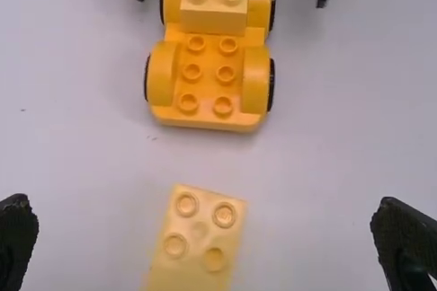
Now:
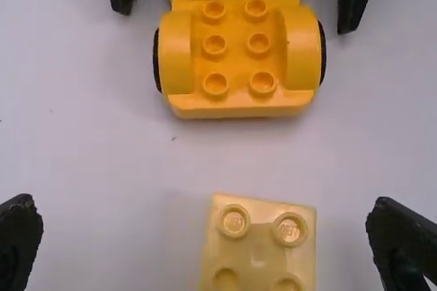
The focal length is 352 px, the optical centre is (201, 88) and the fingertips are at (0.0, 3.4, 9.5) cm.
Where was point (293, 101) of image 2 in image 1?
[245, 122]
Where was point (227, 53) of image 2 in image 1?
[200, 78]
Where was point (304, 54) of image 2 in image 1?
[255, 87]
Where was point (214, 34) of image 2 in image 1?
[192, 63]
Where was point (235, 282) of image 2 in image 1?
[180, 249]
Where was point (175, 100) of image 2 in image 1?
[157, 110]
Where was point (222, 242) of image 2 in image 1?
[175, 218]
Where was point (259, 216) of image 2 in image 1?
[204, 203]
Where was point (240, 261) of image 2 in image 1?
[186, 234]
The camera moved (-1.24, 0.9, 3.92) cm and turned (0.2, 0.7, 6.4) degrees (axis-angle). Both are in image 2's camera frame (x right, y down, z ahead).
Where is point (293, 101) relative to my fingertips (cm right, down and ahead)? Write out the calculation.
In image 1: (245, 122)
Lens distortion: small
With the camera's turn undone = (245, 122) rotated by (-0.2, -0.7, -6.4) degrees = (244, 118)
Shift in x = 244 - 293 = -49 px
Pixels from centre = 244 - 201 = 43 px
Depth = (focal length * move right - pixels from centre * move ahead) / shift = (352 * (-1.24) - 43 * 3.92) / (-49) = (-436.48 - 168.56) / (-49) = -605.04 / (-49) = 12.3 cm
Right of the camera = (x - centre x) * depth / focal length = (293 - 201) * 12.3 / 352 = 3.2 cm
Down from the camera = (y - centre y) * depth / focal length = (101 - 88) * 12.3 / 352 = 0.5 cm
From the fingertips = (right, down, depth) - fingertips = (3.2, 0.5, 12.3) - (0.0, 3.4, 9.5) = (3.2, -2.9, 2.8) cm
Between the fingers? no
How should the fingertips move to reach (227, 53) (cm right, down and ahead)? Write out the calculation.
In image 1: (200, 78)
Lens distortion: small
With the camera's turn undone = (200, 78) rotated by (-0.2, -0.7, -6.4) degrees = (195, 80)
Shift in x = 195 - 227 = -32 px
Pixels from centre = 195 - 201 = -6 px
Depth = (focal length * move right - pixels from centre * move ahead) / shift = (352 * (-1.24) - (-6) * 3.92) / (-32) = (-436.48 - (-23.52)) / (-32) = -412.96 / (-32) = 12.9 cm
Right of the camera = (x - centre x) * depth / focal length = (227 - 201) * 12.9 / 352 = 1.0 cm
Down from the camera = (y - centre y) * depth / focal length = (53 - 88) * 12.9 / 352 = -1.3 cm
From the fingertips = (right, down, depth) - fingertips = (1.0, -1.3, 12.9) - (0.0, 3.4, 9.5) = (1.0, -4.7, 3.4) cm
Between the fingers? no
